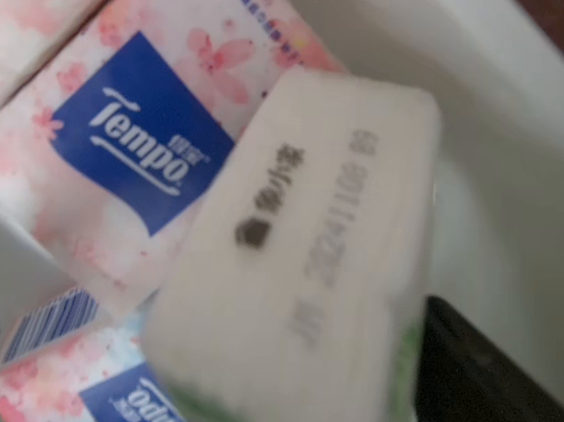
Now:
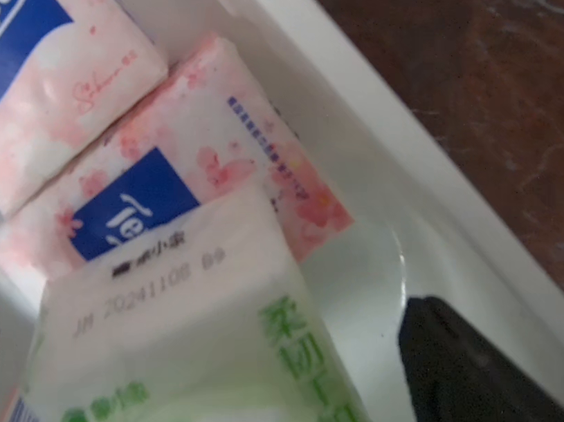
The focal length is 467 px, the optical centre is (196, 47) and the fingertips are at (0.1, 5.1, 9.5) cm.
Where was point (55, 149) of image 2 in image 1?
[26, 39]
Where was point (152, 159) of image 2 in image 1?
[136, 45]
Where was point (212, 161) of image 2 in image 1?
[203, 43]
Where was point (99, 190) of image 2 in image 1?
[79, 84]
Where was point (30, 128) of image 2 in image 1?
out of view
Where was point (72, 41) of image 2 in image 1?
out of view
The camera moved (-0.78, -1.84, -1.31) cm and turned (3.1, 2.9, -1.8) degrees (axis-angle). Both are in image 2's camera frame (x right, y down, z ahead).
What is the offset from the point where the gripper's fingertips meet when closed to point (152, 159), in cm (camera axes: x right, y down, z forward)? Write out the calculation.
In image 1: (136, 45)
Lens distortion: small, but non-square pixels can throw off triangulation
Depth by eye ≈ 10.6 cm
Right of the camera = (x − centre x) × depth / focal length = (152 − 196) × 10.6 / 467 = -1.0 cm
Down from the camera = (y − centre y) × depth / focal length = (159 − 47) × 10.6 / 467 = 2.5 cm
From the fingertips = (right, down, depth) − fingertips = (-1.0, 2.5, 10.6) − (0.1, 5.1, 9.5) = (-1.1, -2.6, 1.1) cm
Would the fingertips close on that exact spot? no
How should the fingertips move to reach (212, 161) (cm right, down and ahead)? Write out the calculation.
In image 1: (203, 43)
Lens distortion: small, but non-square pixels can throw off triangulation
Depth by eye ≈ 10.5 cm
Right of the camera ≈ 0.4 cm
Down from the camera ≈ 2.4 cm
From the fingertips = (right, down, depth) − fingertips = (0.4, 2.4, 10.5) − (0.1, 5.1, 9.5) = (0.3, -2.7, 1.0) cm
Would the fingertips close on that exact spot? no
